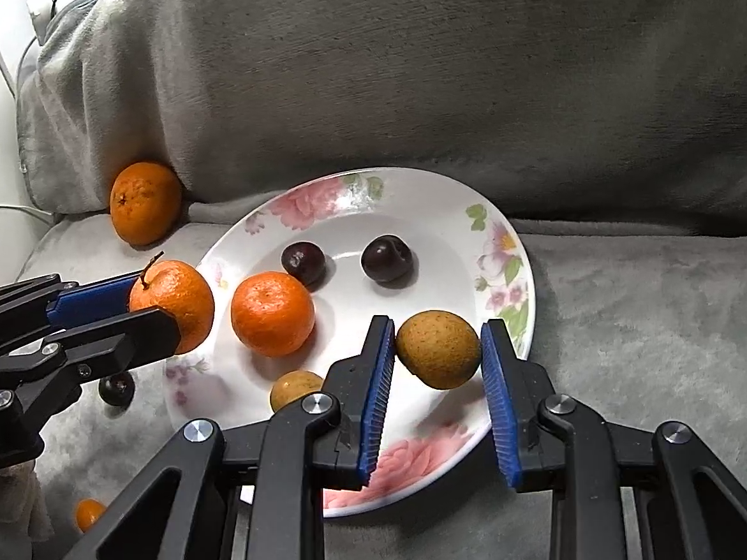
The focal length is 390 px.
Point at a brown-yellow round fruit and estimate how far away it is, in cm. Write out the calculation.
Pixel: (438, 349)
Endpoints: (406, 319), (473, 376)
Size in the image = √((473 − 406)² + (376 − 319)²) = 88 px
Actual size ≈ 2.7 cm
Distance from the camera = focal length × actual size ÷ size in the image = 390 × 2.7 ÷ 88 = 12.0 cm
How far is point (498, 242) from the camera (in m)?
0.17
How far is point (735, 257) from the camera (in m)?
0.16
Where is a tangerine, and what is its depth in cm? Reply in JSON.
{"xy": [272, 313], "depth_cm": 16.0}
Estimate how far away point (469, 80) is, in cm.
16.6
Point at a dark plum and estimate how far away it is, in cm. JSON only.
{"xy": [115, 389], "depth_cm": 16.1}
